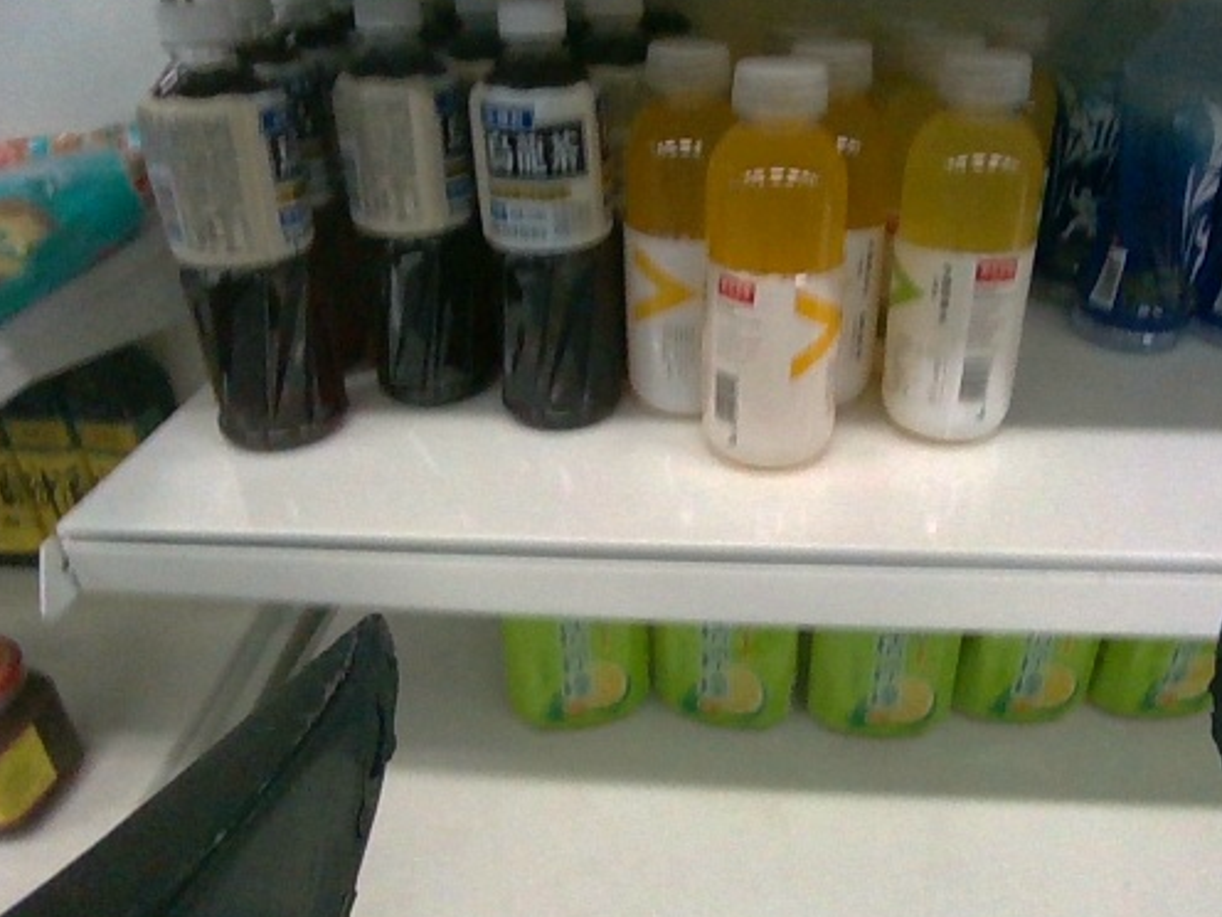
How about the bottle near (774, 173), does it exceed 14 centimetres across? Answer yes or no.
no
